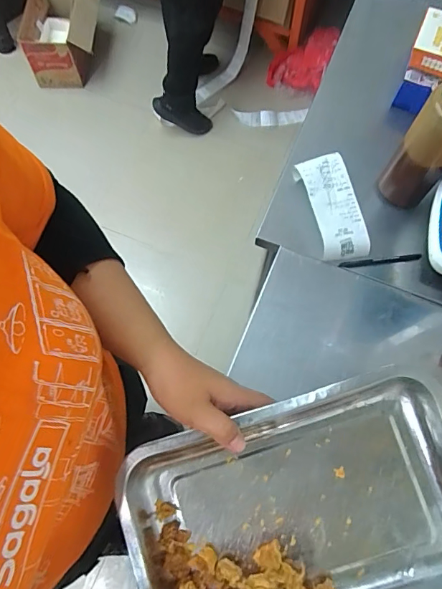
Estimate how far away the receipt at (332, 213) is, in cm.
69.4
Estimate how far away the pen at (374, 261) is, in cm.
68.7
